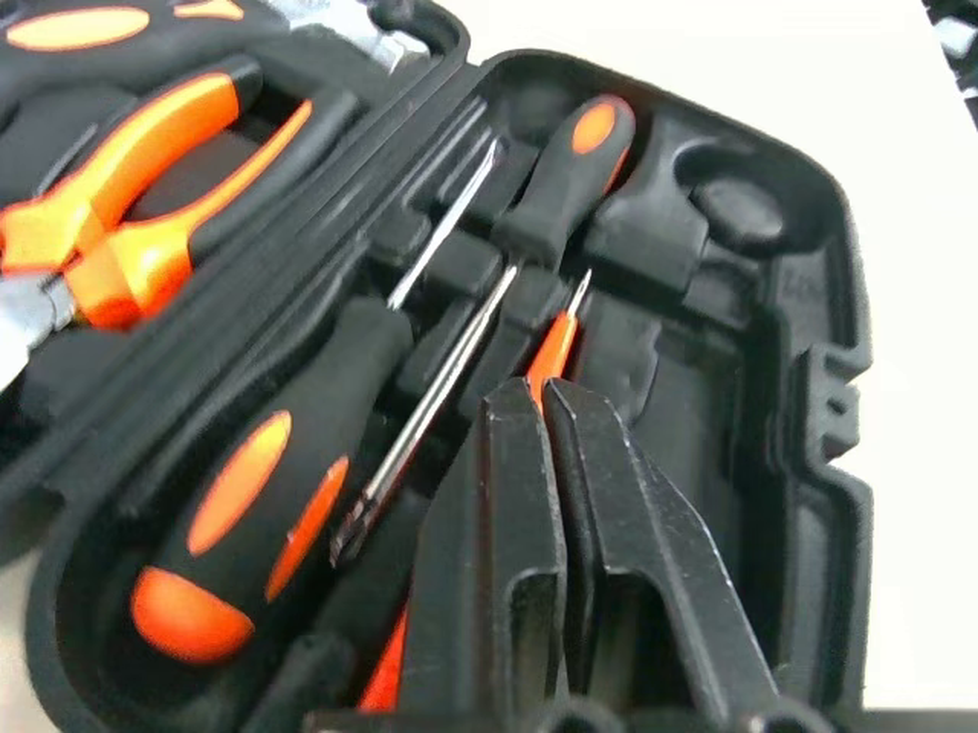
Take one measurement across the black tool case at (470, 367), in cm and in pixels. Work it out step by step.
Real size: about 18.7 cm
Endpoints: (29, 367), (867, 367)
Apparent size = 867 - 29 = 838 px
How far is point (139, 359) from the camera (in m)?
0.116
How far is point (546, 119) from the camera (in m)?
0.211
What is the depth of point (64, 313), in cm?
12.0
